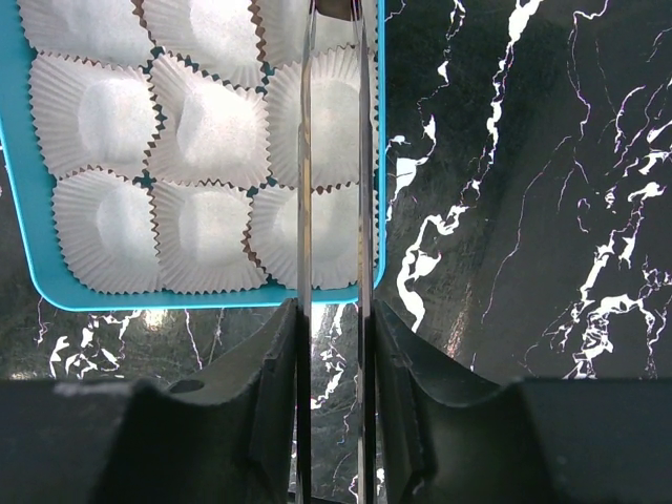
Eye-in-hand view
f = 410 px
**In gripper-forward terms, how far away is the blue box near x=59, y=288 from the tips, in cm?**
Approximately 5 centimeters

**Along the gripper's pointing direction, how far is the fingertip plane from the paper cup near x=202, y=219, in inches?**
Approximately 4 inches

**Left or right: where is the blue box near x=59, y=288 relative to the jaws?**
Left

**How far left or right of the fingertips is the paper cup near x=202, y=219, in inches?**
Left: 3 inches

